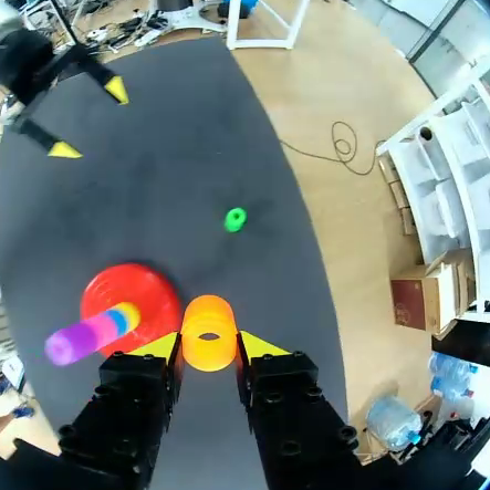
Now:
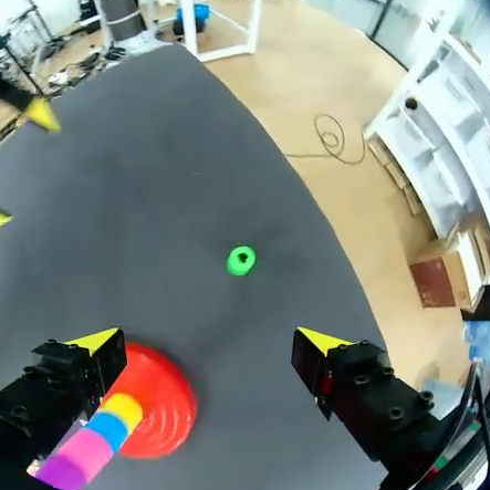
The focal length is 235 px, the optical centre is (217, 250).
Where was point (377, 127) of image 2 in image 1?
[390, 147]
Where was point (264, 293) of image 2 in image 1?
[247, 248]
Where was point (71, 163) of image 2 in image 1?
[117, 122]
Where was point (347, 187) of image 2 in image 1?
[348, 193]
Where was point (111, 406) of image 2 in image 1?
[119, 308]
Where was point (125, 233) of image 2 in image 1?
[153, 184]
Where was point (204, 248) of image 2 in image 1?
[210, 206]
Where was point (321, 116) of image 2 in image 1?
[339, 123]
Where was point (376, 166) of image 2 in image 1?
[381, 182]
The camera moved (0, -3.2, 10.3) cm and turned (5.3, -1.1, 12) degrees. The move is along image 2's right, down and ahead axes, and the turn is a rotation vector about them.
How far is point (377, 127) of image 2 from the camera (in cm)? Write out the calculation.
Same point in image 1: (390, 147)
Lens distortion: too large to triangulate
Depth ≈ 102.4 cm
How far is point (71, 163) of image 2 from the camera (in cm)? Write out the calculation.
Same point in image 1: (117, 122)
Lens distortion: too large to triangulate
Depth ≈ 31.8 cm
